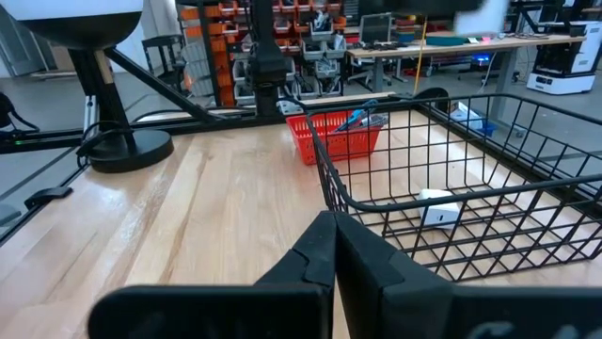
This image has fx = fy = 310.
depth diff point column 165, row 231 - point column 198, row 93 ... -8.2 ft.
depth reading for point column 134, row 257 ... 1.1 ft.
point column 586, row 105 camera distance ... 10.6 ft.
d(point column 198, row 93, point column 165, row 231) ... 9.0 ft.
